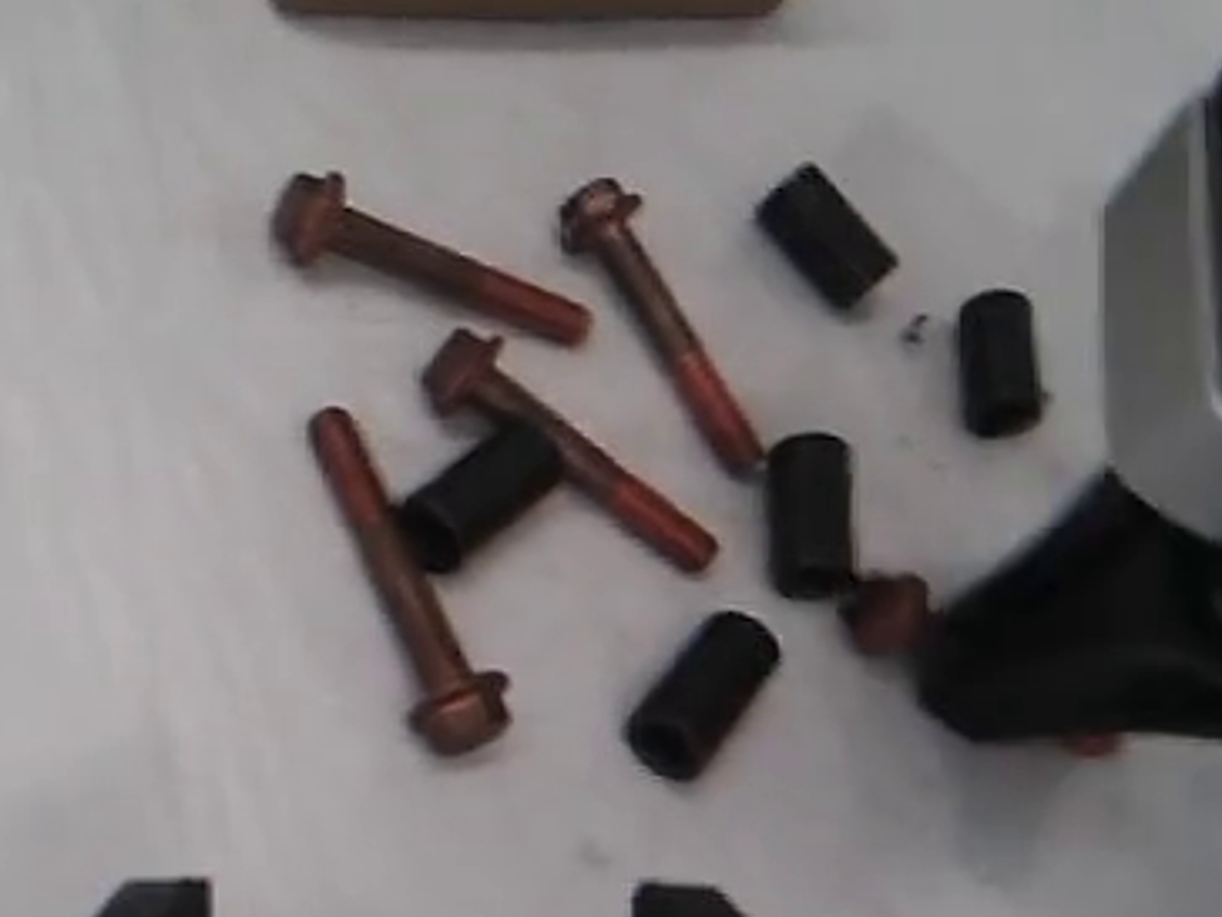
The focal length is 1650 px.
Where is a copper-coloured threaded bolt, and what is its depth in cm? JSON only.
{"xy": [595, 216], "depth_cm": 38.2}
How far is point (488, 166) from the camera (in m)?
0.406
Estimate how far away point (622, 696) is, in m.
0.344
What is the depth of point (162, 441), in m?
0.332
